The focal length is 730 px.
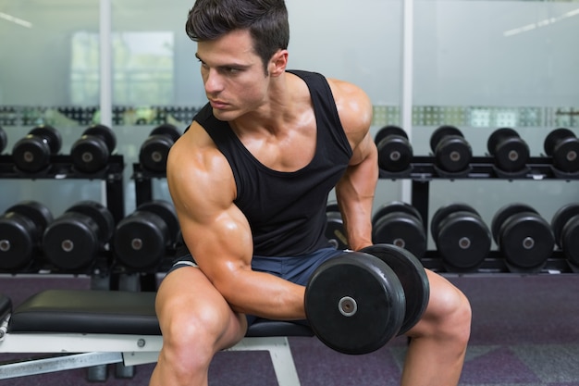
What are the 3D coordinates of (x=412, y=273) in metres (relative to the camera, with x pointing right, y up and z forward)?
(0.27, -0.17, 1.56)

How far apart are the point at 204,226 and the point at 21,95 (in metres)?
3.08

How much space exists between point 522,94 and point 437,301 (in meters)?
3.01

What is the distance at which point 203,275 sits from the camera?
1714 mm

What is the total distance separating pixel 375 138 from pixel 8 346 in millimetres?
2479

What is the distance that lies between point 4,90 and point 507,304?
308 centimetres

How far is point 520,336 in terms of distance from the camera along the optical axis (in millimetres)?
3061

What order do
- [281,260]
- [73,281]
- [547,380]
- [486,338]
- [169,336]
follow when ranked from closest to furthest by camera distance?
[169,336], [281,260], [547,380], [486,338], [73,281]

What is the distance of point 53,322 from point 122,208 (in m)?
1.70

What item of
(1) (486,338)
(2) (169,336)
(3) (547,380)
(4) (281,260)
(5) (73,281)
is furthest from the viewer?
(5) (73,281)

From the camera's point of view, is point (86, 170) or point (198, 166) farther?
point (86, 170)

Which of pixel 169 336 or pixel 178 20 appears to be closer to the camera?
pixel 169 336

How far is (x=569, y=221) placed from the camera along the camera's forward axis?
3.01 meters

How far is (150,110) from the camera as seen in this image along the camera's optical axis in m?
4.36

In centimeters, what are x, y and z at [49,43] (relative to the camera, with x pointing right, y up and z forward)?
(-141, 87, 427)

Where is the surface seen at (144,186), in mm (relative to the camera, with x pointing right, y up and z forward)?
(-708, 32, 3561)

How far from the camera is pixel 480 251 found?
2.93m

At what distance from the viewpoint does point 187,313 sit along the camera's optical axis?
1.55 meters

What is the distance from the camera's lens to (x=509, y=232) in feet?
9.66

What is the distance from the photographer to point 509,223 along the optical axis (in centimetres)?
298

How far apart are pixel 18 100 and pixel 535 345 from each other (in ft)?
10.4

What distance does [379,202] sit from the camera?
4.43 metres

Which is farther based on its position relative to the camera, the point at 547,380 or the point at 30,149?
the point at 30,149
